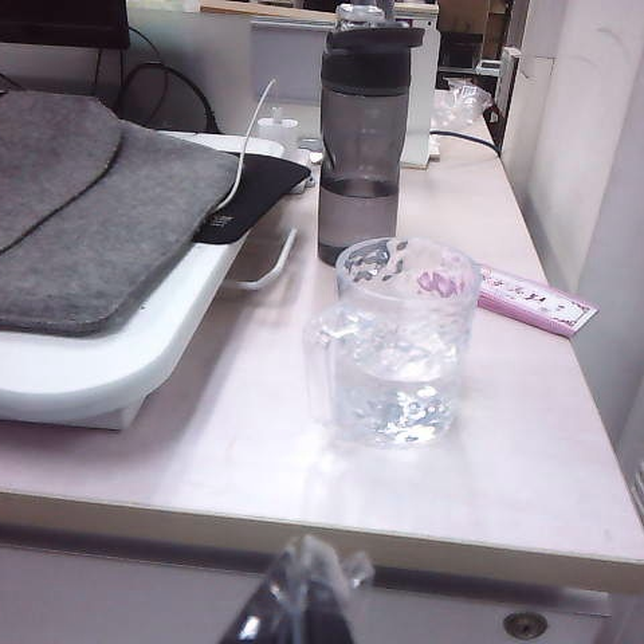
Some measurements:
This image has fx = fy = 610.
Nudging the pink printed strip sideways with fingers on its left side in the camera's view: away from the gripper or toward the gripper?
Away from the gripper
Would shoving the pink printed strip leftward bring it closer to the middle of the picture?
Yes
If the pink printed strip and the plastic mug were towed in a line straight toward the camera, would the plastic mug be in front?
Yes
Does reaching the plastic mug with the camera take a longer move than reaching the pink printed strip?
No
